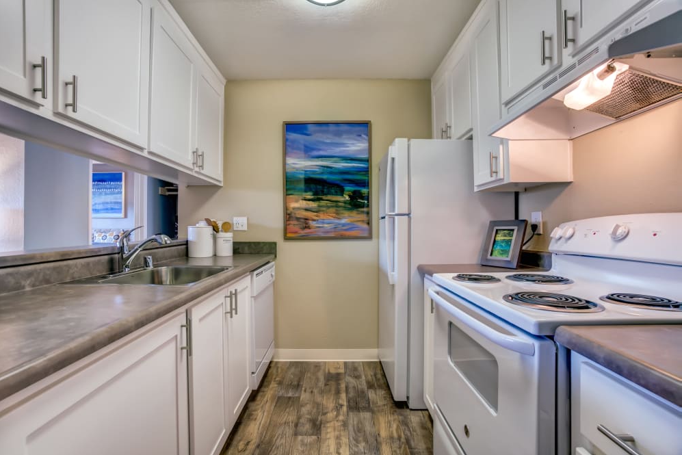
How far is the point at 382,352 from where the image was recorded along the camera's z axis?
93.3 inches

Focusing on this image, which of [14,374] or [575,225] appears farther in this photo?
[575,225]

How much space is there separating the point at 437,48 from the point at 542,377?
2157 mm

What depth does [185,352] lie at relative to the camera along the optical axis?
107cm

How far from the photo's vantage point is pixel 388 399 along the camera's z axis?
196 cm

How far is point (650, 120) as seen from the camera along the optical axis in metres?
1.08

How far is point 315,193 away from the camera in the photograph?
2570mm

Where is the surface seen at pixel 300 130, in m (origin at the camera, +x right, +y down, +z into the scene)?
(-0.34, -0.83, 2.58)

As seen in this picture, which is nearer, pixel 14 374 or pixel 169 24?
pixel 14 374

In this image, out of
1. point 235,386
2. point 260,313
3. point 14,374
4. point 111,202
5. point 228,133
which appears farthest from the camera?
point 111,202

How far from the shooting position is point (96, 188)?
369cm

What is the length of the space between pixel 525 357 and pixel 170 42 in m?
2.16

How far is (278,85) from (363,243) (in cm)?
154

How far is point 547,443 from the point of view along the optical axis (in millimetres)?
723

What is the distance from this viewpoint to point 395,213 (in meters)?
1.86

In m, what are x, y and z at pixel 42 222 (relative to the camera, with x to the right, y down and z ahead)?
(-2.41, -0.04, 2.43)

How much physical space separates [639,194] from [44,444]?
1811 mm

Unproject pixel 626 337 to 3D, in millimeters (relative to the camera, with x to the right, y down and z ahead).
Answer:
(586, 226, 621)

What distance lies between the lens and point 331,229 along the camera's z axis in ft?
8.41

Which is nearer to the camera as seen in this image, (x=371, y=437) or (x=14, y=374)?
(x=14, y=374)

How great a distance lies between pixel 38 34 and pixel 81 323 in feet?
2.99

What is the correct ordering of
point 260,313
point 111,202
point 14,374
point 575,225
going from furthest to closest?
point 111,202 > point 260,313 > point 575,225 > point 14,374

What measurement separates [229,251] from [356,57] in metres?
1.75
